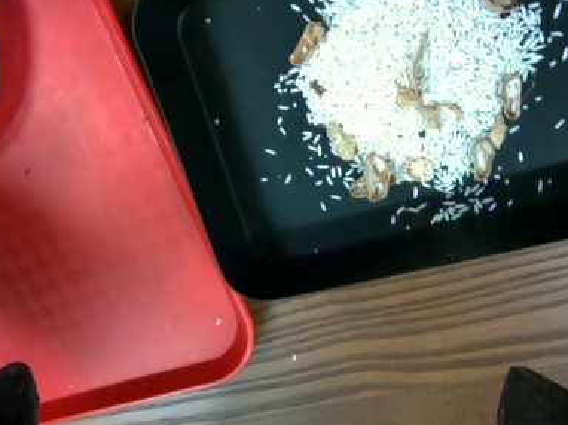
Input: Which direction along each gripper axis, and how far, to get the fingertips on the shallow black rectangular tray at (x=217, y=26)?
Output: Using the gripper's own axes, the move from the fingertips to the shallow black rectangular tray at (x=217, y=26) is 30 mm left, 53 mm up and 226 mm forward.
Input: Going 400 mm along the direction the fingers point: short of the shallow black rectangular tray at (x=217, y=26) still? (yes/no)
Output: No
